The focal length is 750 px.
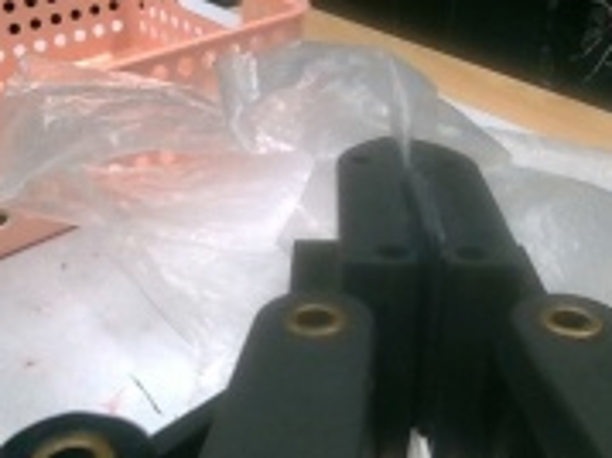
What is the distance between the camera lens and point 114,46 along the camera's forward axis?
1.862 ft

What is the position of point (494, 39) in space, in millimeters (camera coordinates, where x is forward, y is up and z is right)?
(1658, 434, 431)

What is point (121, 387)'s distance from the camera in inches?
11.62

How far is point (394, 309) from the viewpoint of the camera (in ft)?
0.27

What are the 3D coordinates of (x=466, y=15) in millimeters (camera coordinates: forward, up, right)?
(1578, 466, 350)

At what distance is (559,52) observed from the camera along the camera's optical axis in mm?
1893

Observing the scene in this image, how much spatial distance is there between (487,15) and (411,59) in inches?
43.90

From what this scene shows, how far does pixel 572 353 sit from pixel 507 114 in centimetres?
46.4

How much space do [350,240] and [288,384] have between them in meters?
0.03

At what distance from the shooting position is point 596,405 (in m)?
0.06

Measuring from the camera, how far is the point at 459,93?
0.54 meters

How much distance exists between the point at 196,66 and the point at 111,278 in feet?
0.38

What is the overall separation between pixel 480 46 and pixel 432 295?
5.460ft

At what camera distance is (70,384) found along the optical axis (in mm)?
297

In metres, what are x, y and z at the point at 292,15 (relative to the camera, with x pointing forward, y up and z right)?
(0.404, 0.118, -0.007)

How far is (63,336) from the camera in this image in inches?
12.56

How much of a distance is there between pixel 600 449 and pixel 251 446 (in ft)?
0.09

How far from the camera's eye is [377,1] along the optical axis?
5.201 feet
